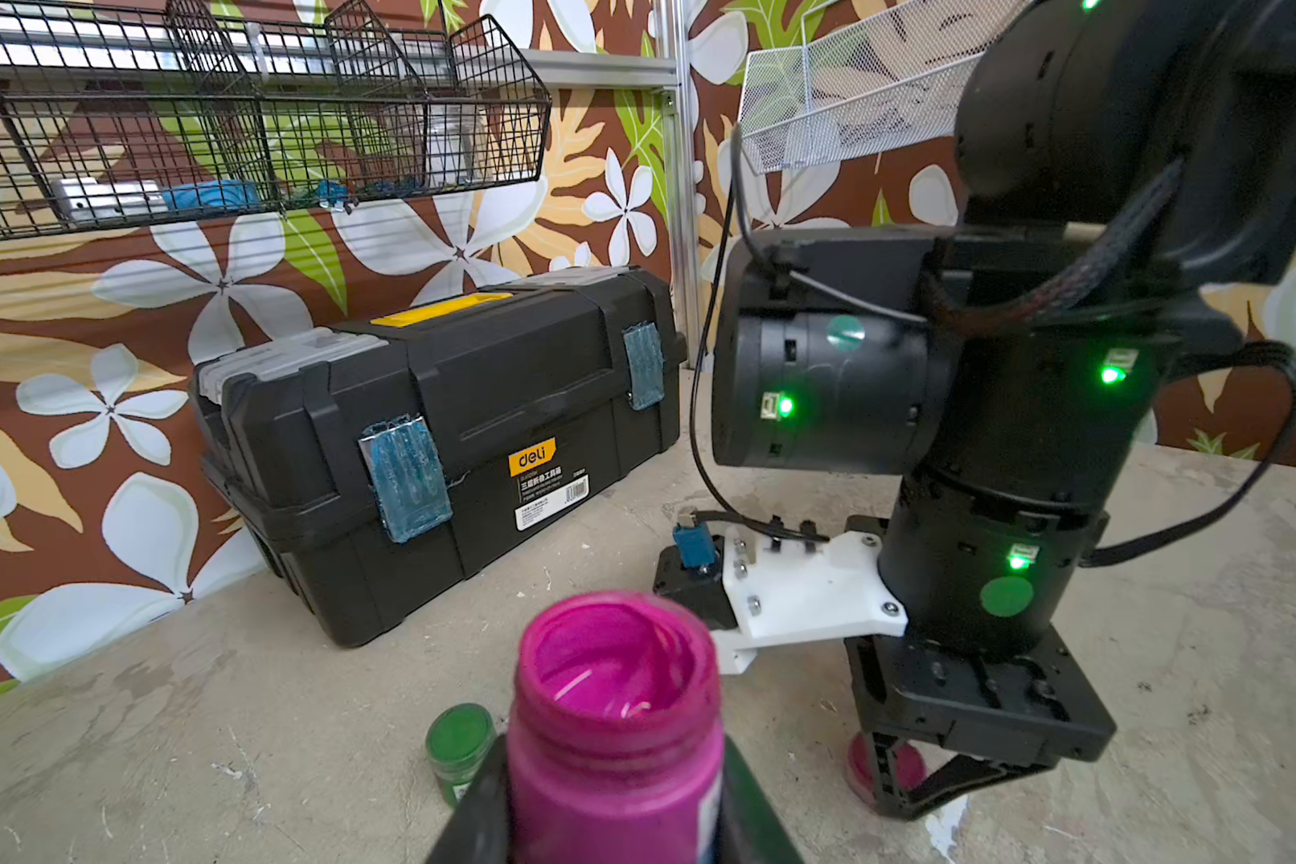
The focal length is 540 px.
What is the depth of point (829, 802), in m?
0.255
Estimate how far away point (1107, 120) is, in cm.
12.1
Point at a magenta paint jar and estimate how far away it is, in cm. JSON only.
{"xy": [615, 740], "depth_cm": 6.5}
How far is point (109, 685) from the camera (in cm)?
38.8
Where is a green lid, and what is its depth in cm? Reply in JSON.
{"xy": [459, 737], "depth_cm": 27.0}
